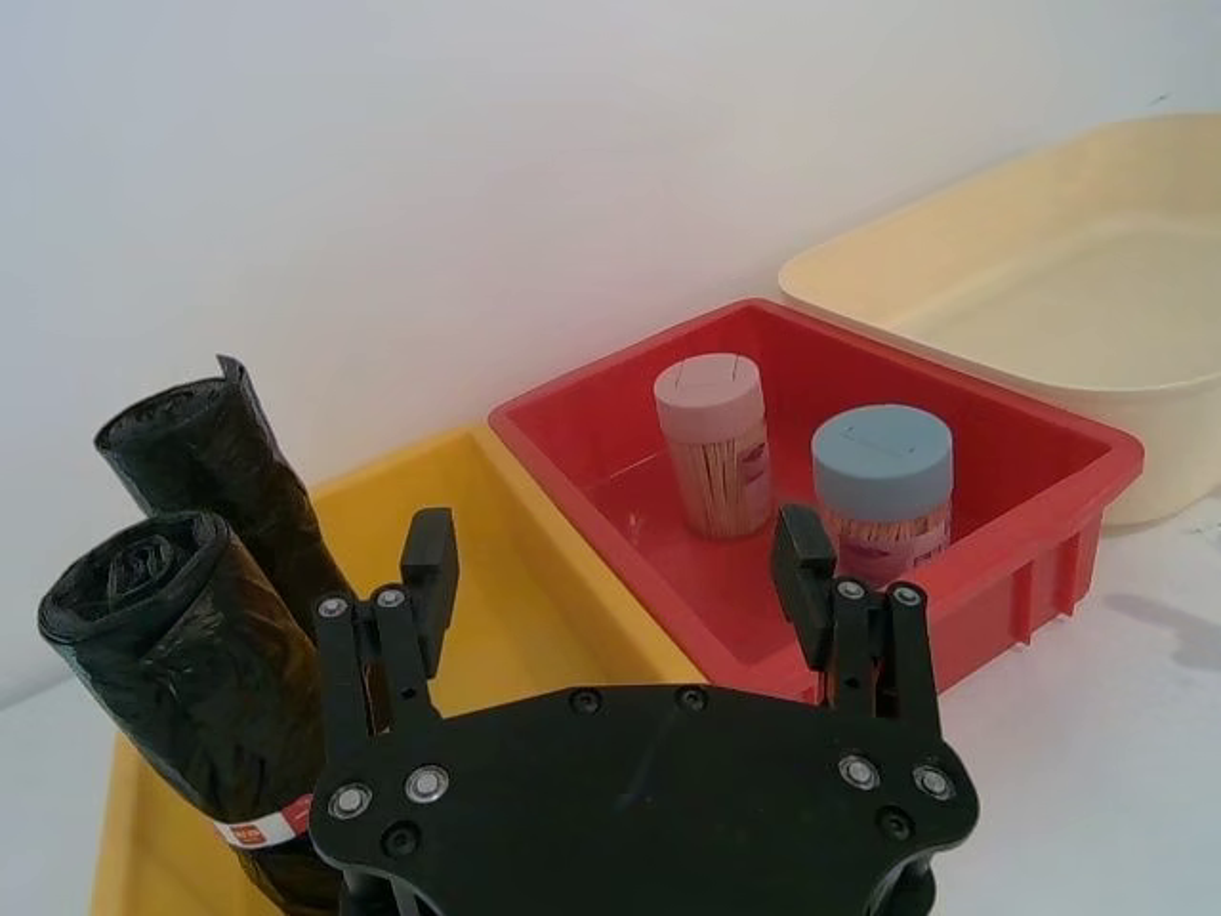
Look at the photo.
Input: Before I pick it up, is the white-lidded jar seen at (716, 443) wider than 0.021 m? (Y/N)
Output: Y.
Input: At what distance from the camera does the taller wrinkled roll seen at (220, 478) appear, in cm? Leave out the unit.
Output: 25
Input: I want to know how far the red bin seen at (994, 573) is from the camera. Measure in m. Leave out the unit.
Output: 0.24
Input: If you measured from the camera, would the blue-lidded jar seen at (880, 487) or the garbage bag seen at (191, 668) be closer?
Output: garbage bag
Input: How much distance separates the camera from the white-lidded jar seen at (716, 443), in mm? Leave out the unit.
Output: 347
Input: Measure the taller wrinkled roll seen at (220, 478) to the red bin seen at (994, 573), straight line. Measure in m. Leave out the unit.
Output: 0.25
